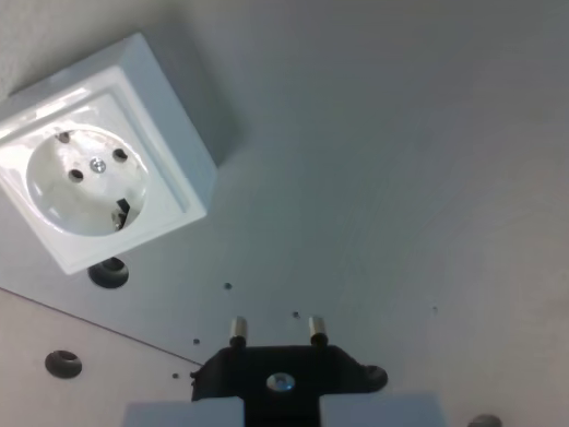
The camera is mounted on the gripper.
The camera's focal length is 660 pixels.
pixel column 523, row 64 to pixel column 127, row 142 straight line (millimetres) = 155
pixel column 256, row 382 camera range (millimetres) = 116
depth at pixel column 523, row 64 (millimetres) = 269
